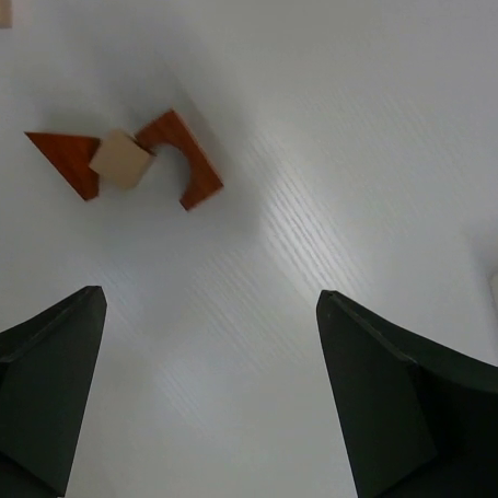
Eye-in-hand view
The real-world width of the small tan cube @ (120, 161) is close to 3.1 cm.
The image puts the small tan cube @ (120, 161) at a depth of 27.4 cm.
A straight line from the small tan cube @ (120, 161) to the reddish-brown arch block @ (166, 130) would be 3.5 cm long.
